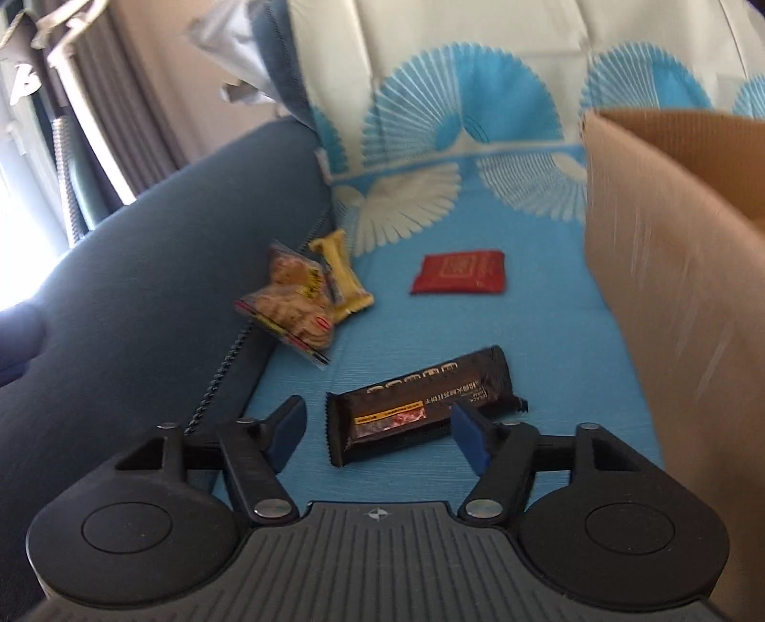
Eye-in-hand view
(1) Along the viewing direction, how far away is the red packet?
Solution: ~30.1 cm.
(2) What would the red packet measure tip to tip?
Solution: ~7.7 cm.
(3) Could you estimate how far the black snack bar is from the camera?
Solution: ~20.2 cm.
